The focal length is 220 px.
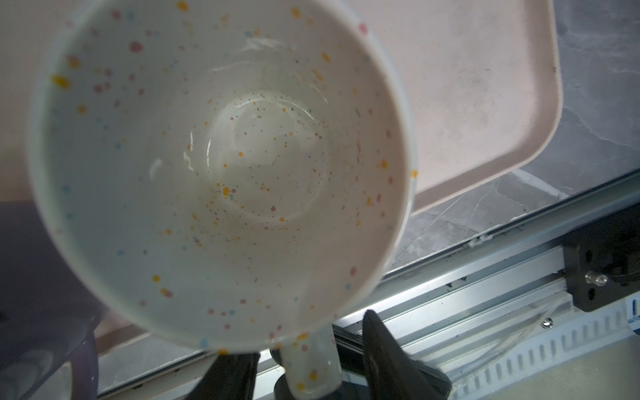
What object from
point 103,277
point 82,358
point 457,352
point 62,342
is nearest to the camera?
point 103,277

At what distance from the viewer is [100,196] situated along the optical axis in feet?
0.198

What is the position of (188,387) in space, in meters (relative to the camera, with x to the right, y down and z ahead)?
(-0.099, 0.144, 0.180)

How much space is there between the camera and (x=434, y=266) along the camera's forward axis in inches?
7.21

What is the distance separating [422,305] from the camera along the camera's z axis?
0.611 ft

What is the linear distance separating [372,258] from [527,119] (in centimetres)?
17.6

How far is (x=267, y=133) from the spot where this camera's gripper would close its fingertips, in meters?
0.098

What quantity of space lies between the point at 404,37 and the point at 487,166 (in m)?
0.100

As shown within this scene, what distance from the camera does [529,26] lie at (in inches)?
5.64

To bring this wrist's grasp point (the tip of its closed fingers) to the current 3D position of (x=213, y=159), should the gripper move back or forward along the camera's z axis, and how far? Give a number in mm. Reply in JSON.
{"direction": "forward", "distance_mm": 37}

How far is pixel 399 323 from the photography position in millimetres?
186

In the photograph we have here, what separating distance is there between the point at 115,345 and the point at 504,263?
0.297 m

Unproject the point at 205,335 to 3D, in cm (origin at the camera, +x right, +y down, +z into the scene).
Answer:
(-2.9, 3.5, 6.1)

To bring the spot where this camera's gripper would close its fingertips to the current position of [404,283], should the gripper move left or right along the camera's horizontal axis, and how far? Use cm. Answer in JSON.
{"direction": "right", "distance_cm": 7.6}

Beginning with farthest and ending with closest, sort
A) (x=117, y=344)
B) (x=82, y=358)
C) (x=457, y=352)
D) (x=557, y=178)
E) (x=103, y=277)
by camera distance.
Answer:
(x=457, y=352) > (x=557, y=178) > (x=117, y=344) > (x=82, y=358) > (x=103, y=277)

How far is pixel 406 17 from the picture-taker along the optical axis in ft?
0.448

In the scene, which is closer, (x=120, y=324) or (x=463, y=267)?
(x=120, y=324)

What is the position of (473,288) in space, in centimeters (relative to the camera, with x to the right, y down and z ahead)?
(13.5, 7.2, 18.7)

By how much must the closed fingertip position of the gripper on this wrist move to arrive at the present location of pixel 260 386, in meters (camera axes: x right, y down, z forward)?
(-0.041, 0.095, 0.090)

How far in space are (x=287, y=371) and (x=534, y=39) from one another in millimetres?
224

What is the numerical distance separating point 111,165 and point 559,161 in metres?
0.268

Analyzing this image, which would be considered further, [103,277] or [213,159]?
[213,159]

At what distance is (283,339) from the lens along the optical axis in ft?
0.204

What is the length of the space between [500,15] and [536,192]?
0.122m

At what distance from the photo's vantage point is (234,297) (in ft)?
0.246

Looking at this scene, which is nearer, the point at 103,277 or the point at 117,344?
the point at 103,277

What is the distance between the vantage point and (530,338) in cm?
19.9
